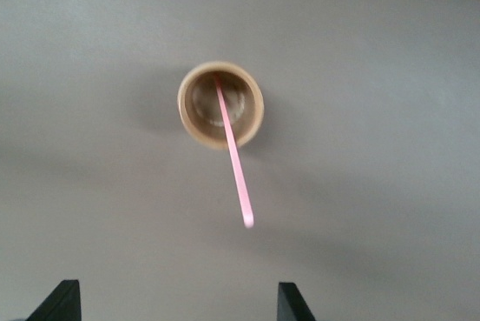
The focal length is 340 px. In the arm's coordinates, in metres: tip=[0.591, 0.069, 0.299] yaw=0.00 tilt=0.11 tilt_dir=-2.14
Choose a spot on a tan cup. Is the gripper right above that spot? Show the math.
Tan cup: pixel (197, 96)
Going straight down, the gripper lands at: (207, 164)
Gap right in the picture ≈ -0.012 m
Gap up in the picture ≈ 0.091 m
Picture right, in the arm's axes = (cos(yaw), sin(yaw)) = (cos(0.00), sin(0.00)) = (1.000, 0.000)
Picture up, in the arm's axes = (-sin(yaw), cos(yaw)) = (0.000, 1.000)
Move = gap right × picture right + gap up × picture up = -0.012 × (1.000, 0.000) + 0.091 × (0.000, 1.000) = (-0.012, 0.091) m
New position = tip + move = (0.591, 0.069) + (-0.012, 0.091) = (0.579, 0.160) m
Distance to move = √((-0.012)² + 0.091²) = 0.092 m
Lined up (within 0.02 m)? 0.092 ≥ 0.02, so no
